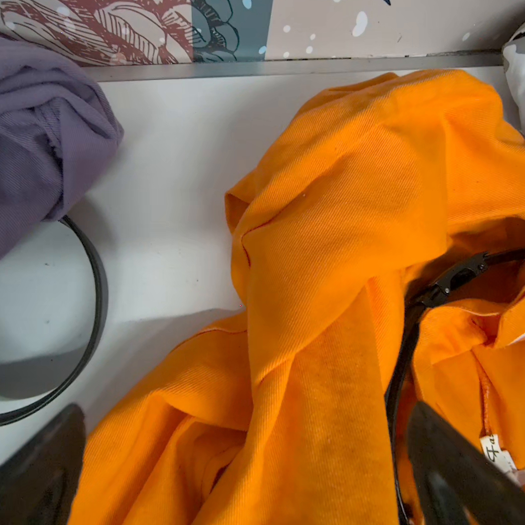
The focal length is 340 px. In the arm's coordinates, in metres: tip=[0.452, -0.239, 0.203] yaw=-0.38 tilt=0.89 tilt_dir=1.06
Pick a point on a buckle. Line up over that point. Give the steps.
Buckle: at (457, 273)
Spot straight below the gripper: (211, 400)
Offset right in the image: about 0.178 m
Offset up in the image: about 0.079 m
Image right, in the arm's axes = (cos(yaw), sin(yaw)) = (cos(-0.38), sin(-0.38)) = (0.929, -0.371)
Image up, in the arm's axes = (-sin(yaw), cos(yaw)) = (0.371, 0.929)
Move = offset right * image right + offset up * image up = 0.178 * (0.929, -0.371) + 0.079 * (0.371, 0.929) = (0.195, 0.007) m
New position = tip + move = (0.452, -0.239) + (0.195, 0.007) = (0.647, -0.232) m
Distance to move = sqrt(0.195^2 + 0.007^2) = 0.195 m
Lined up before the move (within 0.02 m)? 0.195 >= 0.02, so no
